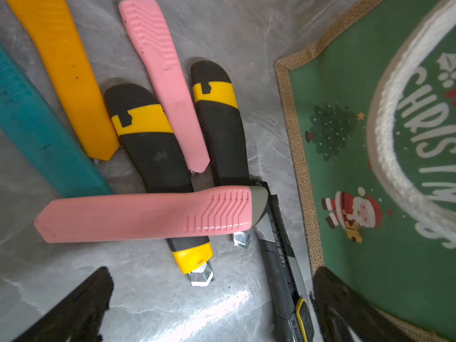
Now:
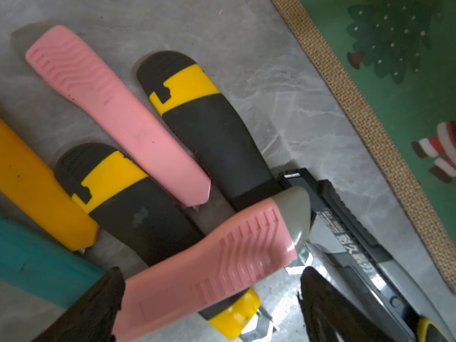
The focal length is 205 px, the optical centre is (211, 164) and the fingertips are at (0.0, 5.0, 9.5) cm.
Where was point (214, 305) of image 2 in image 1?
[188, 239]
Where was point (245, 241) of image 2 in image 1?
[226, 204]
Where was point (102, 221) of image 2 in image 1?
[130, 145]
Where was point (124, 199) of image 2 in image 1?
[154, 138]
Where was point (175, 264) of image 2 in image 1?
[176, 197]
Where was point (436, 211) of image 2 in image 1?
[321, 243]
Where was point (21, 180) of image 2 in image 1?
[77, 81]
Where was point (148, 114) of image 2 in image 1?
[189, 94]
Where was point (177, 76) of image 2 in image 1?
[219, 83]
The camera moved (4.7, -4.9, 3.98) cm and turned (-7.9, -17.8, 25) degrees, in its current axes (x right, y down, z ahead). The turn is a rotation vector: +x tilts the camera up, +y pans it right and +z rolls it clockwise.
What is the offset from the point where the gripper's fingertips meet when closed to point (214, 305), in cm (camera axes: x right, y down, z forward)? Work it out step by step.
In image 1: (188, 239)
Lens distortion: small
Corrected for the turn = (188, 239) rotated by (7.9, 17.8, -25) degrees = (278, 200)
Shift in y = 200 − 305 = -105 px
Pixels from centre = 200 − 164 = 36 px
Depth = (focal length × move down − pixels from centre × move ahead) / shift = (205 × (-4.9) − 36 × 3.98) / (-105) = (-1004.5 − 143.28) / (-105) = -1147.78 / (-105) = 10.9 cm
Right of the camera ≈ 0.2 cm
Down from the camera ≈ 7.1 cm
From the fingertips = (right, down, depth) − fingertips = (0.2, 7.1, 10.9) − (0.0, 5.0, 9.5) = (0.2, 2.1, 1.4) cm
Would the fingertips close on that exact spot? no
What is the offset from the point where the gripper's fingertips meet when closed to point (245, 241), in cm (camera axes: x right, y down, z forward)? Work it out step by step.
In image 1: (226, 204)
Lens distortion: small
Corrected for the turn = (226, 204) rotated by (7.9, 17.8, -25) degrees = (302, 153)
Shift in y = 153 − 241 = -88 px
Pixels from centre = 153 − 164 = -11 px
Depth = (focal length × move down − pixels from centre × move ahead) / shift = (205 × (-4.9) − (-11) × 3.98) / (-88) = (-1004.5 − (-43.78)) / (-88) = -960.72 / (-88) = 10.9 cm
Right of the camera ≈ 1.9 cm
Down from the camera ≈ 3.8 cm
From the fingertips = (right, down, depth) − fingertips = (1.9, 3.8, 10.9) − (0.0, 5.0, 9.5) = (1.9, -1.2, 1.4) cm
Would the fingertips close on that exact spot? no
